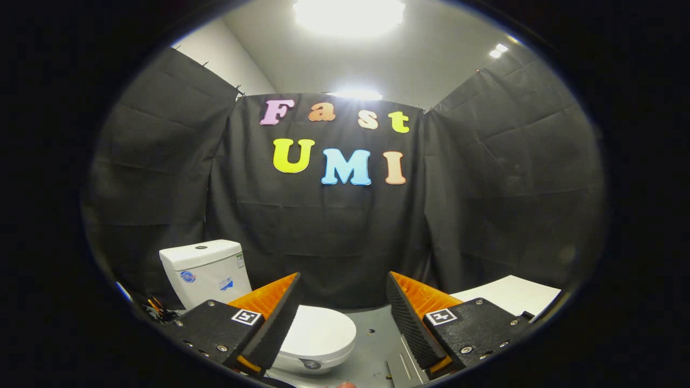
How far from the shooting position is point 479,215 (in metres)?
0.739

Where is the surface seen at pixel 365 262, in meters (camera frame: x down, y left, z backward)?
(0.560, -0.118, -1.204)

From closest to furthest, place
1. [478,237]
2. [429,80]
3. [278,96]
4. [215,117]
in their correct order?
1. [478,237]
2. [215,117]
3. [278,96]
4. [429,80]

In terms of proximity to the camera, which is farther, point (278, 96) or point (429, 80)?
point (429, 80)

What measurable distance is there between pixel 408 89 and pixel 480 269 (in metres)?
2.918

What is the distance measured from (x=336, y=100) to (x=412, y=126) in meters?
0.752

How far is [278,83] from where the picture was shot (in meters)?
2.134

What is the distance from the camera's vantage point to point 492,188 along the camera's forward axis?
675 millimetres

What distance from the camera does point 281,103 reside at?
1266mm

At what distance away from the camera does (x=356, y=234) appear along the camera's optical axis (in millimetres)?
1220

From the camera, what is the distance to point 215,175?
104.1 centimetres

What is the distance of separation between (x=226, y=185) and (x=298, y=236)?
0.723 m

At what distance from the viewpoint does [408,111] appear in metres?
1.420

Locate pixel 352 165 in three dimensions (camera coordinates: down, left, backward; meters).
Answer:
(-0.261, -0.021, -1.275)

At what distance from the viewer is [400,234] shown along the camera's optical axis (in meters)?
1.239

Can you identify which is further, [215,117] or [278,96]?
[278,96]

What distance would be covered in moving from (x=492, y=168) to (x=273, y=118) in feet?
5.357

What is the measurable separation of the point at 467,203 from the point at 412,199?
0.472 meters

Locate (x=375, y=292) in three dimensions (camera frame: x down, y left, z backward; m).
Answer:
(0.887, -0.210, -1.187)

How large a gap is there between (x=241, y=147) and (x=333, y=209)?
93.2cm

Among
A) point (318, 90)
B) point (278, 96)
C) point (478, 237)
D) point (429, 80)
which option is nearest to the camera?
point (478, 237)

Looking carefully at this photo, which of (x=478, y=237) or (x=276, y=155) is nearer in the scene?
(x=478, y=237)

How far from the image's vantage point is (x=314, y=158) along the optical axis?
4.129 ft
